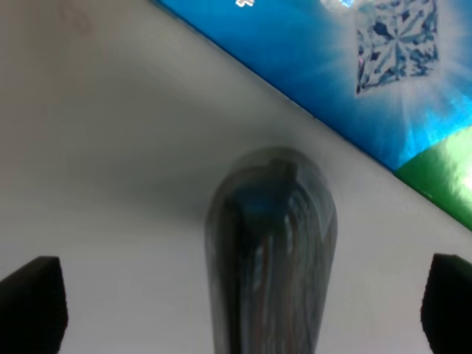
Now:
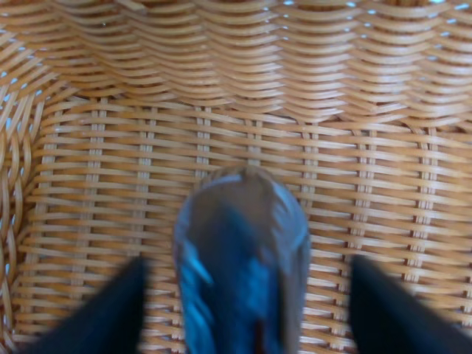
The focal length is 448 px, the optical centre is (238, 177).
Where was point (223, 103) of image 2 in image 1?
out of view
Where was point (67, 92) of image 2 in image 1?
out of view
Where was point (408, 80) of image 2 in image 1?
out of view
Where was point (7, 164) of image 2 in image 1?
out of view
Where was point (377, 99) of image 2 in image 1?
out of view
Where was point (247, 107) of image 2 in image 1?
out of view
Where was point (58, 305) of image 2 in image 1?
out of view
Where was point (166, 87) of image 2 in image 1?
out of view
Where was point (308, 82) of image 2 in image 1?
out of view
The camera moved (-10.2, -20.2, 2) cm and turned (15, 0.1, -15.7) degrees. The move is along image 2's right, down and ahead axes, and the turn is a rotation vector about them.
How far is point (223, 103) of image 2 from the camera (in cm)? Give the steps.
Match in image 1: out of view, so can't triangulate
Depth: about 18.3 cm
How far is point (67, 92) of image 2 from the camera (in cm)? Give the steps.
Match in image 1: out of view, so can't triangulate
Depth: about 19.5 cm
